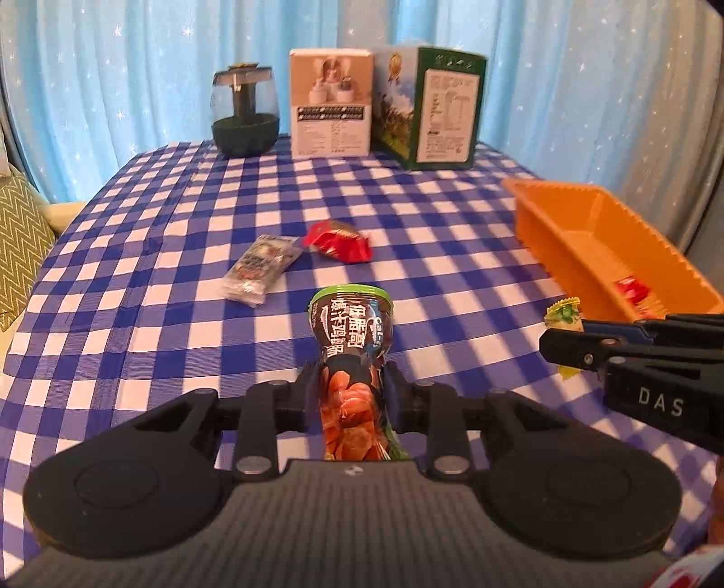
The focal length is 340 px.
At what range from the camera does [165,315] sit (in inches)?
10.37

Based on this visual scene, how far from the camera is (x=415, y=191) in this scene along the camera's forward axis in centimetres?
44.8

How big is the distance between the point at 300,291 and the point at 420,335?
0.362 ft

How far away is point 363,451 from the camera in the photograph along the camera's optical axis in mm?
119

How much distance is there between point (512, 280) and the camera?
12.60 inches

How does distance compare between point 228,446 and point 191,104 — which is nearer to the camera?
point 228,446

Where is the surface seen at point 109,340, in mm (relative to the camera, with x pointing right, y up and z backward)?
(-211, -46, -235)

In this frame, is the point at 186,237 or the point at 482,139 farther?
the point at 482,139

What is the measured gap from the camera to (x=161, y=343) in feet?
0.789

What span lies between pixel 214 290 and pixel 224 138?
0.357 metres

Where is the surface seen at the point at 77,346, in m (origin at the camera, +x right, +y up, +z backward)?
(-0.246, -0.053, -0.225)

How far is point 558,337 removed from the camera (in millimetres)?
147

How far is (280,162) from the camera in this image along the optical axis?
20.60 inches

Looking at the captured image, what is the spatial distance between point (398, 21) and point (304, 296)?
2.476ft

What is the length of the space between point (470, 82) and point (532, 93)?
0.432 metres

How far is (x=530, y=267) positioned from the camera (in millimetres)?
338
